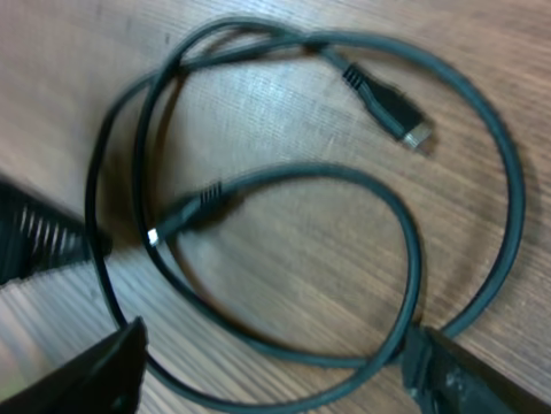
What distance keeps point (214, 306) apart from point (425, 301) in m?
0.11

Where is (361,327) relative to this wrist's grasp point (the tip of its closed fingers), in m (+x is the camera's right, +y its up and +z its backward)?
(0.038, -0.020, -0.074)

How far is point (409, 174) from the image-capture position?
0.16 m

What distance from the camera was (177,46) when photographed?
0.20 m

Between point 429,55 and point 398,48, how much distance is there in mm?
13

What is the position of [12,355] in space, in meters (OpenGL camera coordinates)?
(-0.197, -0.112, -0.279)

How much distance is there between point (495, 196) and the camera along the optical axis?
0.14 m

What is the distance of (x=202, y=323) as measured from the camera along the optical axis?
20.5cm

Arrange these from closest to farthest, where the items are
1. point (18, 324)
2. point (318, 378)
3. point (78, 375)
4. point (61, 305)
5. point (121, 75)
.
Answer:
point (78, 375), point (318, 378), point (121, 75), point (61, 305), point (18, 324)

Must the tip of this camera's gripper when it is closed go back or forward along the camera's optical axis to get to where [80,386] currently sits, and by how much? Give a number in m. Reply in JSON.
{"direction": "back", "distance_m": 0.030}

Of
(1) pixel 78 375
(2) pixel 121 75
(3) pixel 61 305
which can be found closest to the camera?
(1) pixel 78 375

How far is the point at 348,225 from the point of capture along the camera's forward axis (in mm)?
170

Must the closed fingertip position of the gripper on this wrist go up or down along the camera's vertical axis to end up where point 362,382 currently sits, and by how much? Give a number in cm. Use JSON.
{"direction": "down", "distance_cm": 4.5}

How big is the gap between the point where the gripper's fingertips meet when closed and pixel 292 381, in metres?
0.10

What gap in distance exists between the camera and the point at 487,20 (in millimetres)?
144

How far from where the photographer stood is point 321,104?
0.17 metres

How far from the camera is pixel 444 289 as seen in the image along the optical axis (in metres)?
0.15

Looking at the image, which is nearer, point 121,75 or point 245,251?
point 245,251

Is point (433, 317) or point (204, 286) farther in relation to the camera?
point (204, 286)

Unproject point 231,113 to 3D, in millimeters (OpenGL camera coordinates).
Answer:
(-23, 48, -193)

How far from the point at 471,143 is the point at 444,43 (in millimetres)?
43

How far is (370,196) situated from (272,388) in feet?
0.36

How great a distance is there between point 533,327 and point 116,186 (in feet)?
0.73

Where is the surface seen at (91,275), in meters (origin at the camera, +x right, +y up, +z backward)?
(-0.118, -0.044, -0.240)

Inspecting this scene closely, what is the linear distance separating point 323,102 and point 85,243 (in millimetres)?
144

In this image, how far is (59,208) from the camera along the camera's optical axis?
20.4 cm

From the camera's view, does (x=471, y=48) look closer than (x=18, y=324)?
Yes
